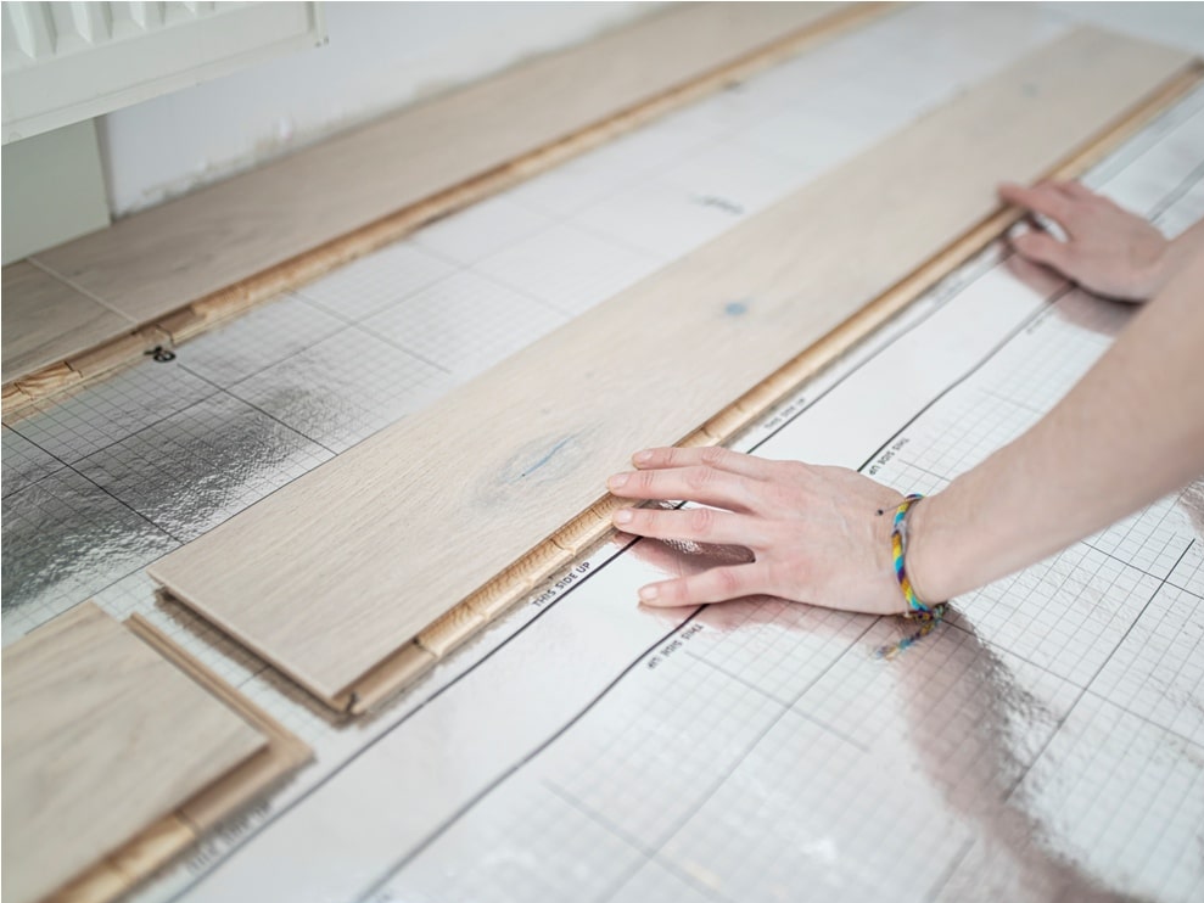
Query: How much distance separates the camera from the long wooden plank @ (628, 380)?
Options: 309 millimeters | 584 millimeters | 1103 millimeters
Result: 1103 millimeters
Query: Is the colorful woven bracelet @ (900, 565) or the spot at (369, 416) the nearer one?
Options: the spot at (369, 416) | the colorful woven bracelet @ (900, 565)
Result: the colorful woven bracelet @ (900, 565)
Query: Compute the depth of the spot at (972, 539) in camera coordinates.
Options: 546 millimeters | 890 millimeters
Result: 890 millimeters
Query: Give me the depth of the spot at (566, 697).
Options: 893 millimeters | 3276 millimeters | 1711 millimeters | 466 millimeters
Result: 893 millimeters
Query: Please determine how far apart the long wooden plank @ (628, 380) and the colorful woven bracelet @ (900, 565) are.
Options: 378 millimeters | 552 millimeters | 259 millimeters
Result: 259 millimeters
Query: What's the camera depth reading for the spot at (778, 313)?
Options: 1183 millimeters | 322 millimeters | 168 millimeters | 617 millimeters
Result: 1183 millimeters
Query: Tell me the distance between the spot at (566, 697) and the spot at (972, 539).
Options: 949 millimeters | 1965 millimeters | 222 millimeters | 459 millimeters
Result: 222 millimeters
